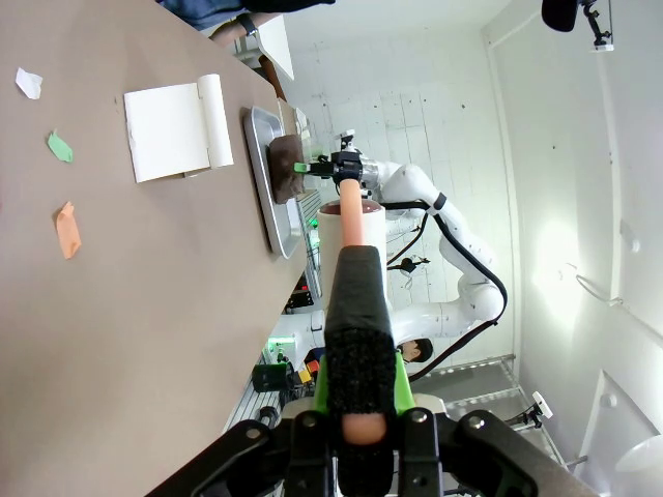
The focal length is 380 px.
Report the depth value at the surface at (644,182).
152.4 centimetres
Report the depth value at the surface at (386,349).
10.0 centimetres
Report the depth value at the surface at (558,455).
269.5 centimetres
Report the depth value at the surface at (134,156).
35.7 centimetres
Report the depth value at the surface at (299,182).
95.0 centimetres
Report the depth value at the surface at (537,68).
242.9 centimetres
